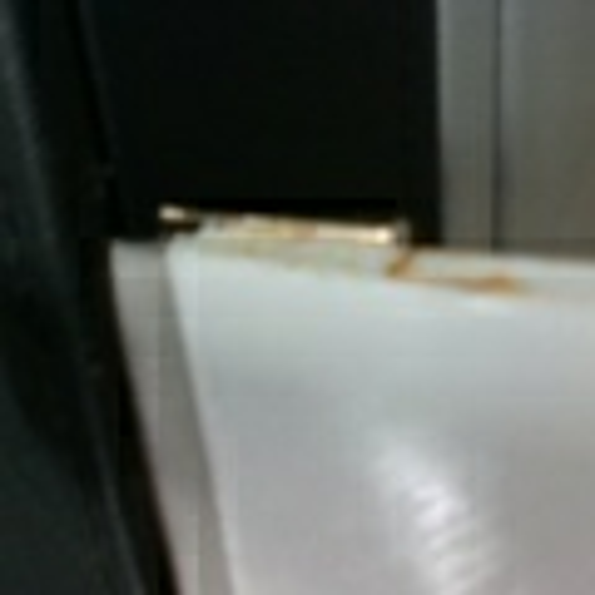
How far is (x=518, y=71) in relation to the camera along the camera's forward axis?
3.44 inches

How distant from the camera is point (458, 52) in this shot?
81 mm

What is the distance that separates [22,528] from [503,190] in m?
0.07

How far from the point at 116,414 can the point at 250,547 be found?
17 millimetres

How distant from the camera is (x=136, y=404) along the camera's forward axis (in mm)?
63

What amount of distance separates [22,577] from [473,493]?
0.07 metres

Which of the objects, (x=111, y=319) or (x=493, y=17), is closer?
(x=111, y=319)

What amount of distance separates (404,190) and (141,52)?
3.2 cm

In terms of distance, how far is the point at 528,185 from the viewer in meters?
0.09

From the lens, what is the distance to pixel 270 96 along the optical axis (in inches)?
2.66

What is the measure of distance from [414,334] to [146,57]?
0.114 ft

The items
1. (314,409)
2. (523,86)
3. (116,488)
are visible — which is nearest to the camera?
(314,409)

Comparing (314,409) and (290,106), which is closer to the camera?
(314,409)

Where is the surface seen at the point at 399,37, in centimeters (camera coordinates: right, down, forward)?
(0.8, -2.8, 7.5)

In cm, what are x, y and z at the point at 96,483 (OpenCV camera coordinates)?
(-2.0, 1.5, 6.8)

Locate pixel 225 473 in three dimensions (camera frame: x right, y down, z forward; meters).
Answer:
(-0.007, 0.011, 0.054)

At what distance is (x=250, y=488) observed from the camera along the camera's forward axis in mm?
53

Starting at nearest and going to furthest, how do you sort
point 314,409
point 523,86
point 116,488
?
1. point 314,409
2. point 116,488
3. point 523,86

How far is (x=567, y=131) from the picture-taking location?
0.10 metres

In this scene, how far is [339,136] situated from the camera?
0.07m

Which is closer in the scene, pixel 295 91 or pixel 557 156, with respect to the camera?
pixel 295 91

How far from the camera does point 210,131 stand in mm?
65

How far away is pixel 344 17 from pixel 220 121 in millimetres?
16
